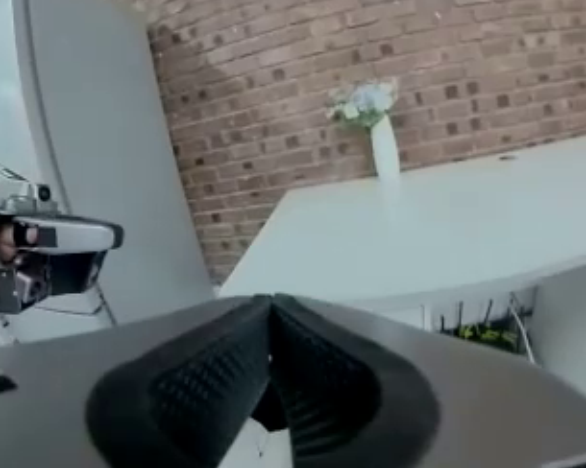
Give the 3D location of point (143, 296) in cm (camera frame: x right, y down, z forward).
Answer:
(-41.2, 19.0, 77.4)

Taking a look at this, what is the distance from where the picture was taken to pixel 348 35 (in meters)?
0.77

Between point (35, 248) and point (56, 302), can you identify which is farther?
point (56, 302)

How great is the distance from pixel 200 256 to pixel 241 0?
0.97 m

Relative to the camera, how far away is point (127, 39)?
27.13 inches

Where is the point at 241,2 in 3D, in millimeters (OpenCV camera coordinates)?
(-170, -766, 756)

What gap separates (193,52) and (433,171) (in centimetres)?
92.7

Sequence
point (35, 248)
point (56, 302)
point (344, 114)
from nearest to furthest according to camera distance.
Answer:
1. point (35, 248)
2. point (56, 302)
3. point (344, 114)

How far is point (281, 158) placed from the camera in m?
0.99

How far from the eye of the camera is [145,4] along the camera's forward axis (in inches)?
30.99

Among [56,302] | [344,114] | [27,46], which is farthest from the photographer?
[344,114]

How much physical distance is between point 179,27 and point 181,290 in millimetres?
949

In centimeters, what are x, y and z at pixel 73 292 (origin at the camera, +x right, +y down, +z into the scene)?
(-22.9, 7.5, 27.0)

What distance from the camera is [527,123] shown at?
31.55 inches

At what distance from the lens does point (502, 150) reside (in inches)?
33.76

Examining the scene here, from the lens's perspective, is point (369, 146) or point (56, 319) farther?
point (369, 146)

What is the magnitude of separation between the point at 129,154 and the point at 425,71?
0.95m

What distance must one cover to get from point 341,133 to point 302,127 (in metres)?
0.13

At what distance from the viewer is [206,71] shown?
882mm

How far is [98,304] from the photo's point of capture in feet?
2.00

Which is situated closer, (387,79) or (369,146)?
(387,79)

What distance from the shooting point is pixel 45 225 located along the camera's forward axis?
0.690ft

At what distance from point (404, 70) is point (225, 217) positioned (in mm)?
840
